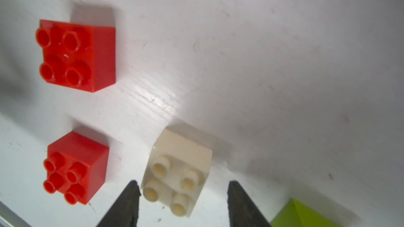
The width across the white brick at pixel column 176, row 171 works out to 3.0 centimeters.
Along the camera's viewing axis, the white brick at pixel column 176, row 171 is 9.0 centimeters out.
